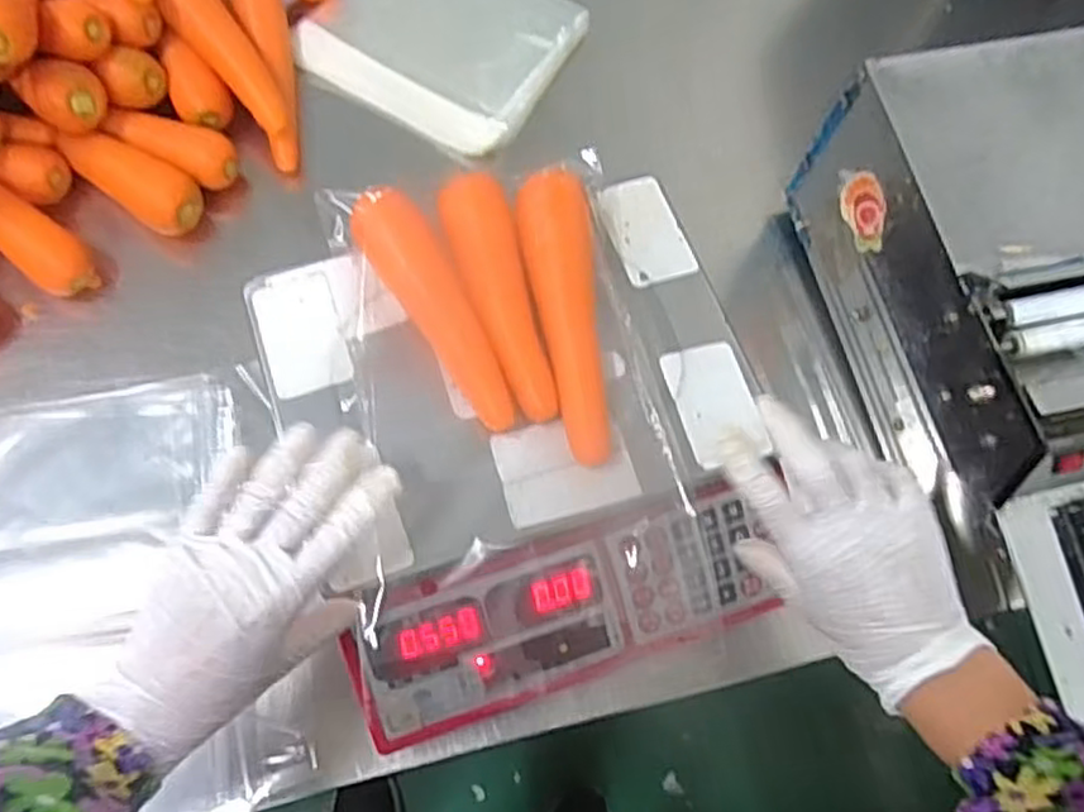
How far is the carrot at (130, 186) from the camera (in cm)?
70.5
